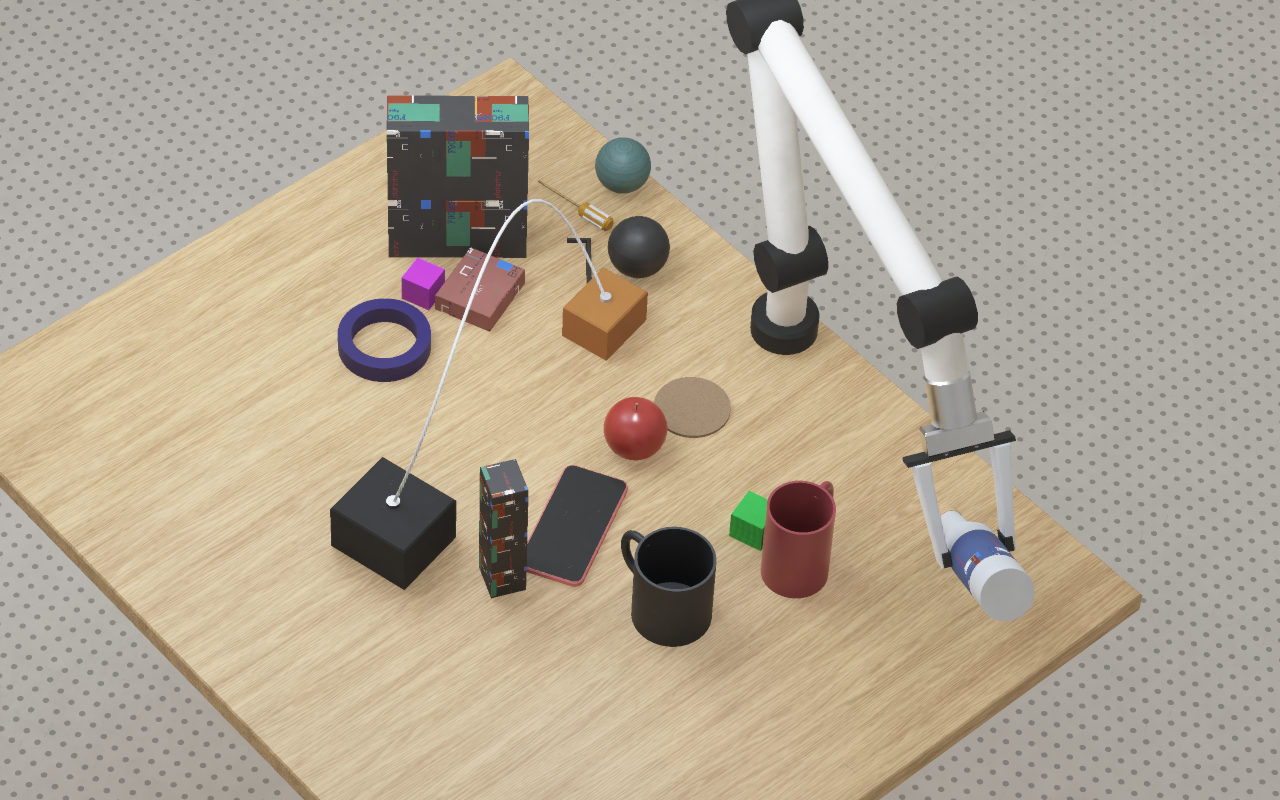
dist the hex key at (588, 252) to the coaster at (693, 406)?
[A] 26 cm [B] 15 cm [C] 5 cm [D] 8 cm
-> [A]
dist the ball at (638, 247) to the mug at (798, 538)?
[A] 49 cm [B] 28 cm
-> [A]
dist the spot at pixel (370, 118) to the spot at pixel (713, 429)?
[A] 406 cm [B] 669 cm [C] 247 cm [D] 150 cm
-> [D]
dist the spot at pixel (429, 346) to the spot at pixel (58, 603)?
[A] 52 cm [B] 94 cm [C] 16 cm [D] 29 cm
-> [B]
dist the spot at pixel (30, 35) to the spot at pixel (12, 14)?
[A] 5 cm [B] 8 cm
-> [A]
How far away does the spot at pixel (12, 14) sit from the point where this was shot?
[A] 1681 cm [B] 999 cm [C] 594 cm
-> [C]
